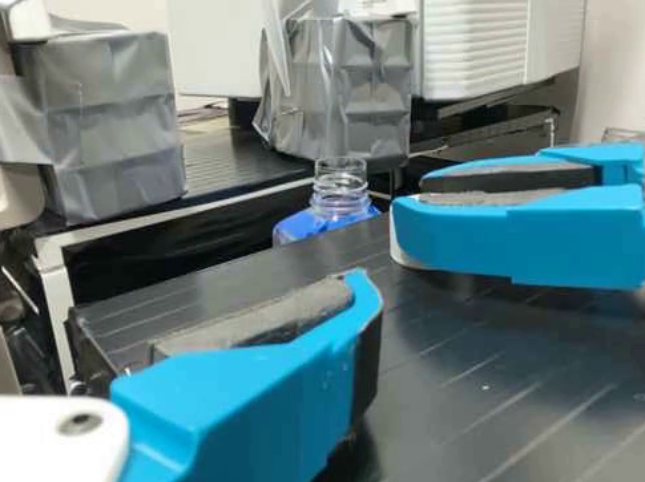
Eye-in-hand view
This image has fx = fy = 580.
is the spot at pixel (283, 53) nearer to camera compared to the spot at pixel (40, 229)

No

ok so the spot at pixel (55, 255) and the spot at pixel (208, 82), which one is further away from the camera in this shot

The spot at pixel (208, 82)

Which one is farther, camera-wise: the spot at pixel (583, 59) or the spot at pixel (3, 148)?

The spot at pixel (583, 59)

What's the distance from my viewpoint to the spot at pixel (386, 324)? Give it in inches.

Around 9.0 inches

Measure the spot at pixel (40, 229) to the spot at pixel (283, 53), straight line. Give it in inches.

Around 8.7 inches

